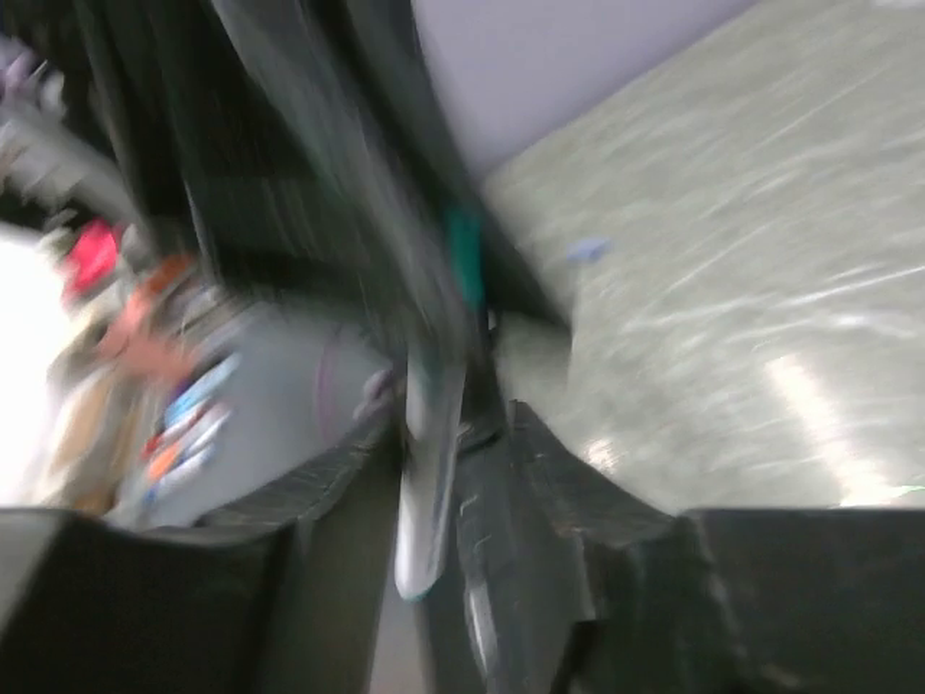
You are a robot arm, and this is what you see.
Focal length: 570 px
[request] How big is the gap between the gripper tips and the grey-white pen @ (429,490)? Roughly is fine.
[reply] roughly 22 millimeters
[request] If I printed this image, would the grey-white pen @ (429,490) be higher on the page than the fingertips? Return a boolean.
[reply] false
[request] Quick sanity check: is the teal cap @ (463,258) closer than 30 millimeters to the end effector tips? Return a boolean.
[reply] false
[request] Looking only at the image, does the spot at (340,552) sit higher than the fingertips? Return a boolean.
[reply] false
